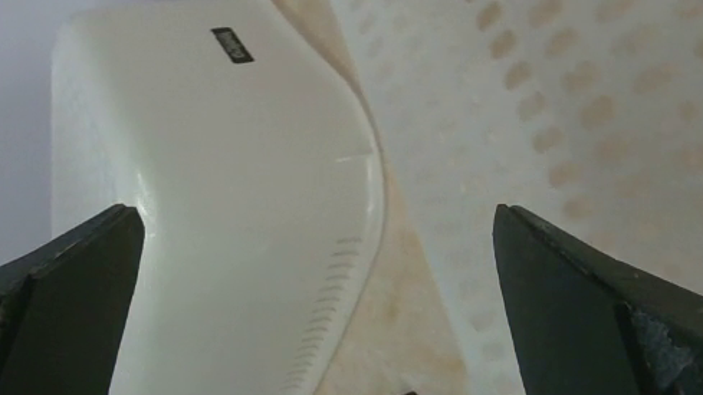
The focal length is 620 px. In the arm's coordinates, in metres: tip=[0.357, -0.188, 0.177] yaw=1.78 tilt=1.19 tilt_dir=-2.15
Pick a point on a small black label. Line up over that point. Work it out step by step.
Small black label: pixel (235, 48)
Going straight down, the gripper lands at: (492, 193)
Offset right in the image ≈ -0.272 m
Offset up in the image ≈ 0.040 m
Image right, in the arm's axes = (cos(yaw), sin(yaw)) = (cos(1.78), sin(1.78)) = (-0.208, 0.978)
Image up, in the arm's axes = (-sin(yaw), cos(yaw)) = (-0.978, -0.208)
Move = offset right × image right + offset up × image up = -0.272 × (-0.208, 0.978) + 0.040 × (-0.978, -0.208) = (0.017, -0.274) m
New position = tip + move = (0.357, -0.188) + (0.017, -0.274) = (0.374, -0.462) m
Distance to move = √(0.017² + (-0.274)²) = 0.275 m
Lined up before moving (within 0.02 m)? 0.275 ≥ 0.02, so no
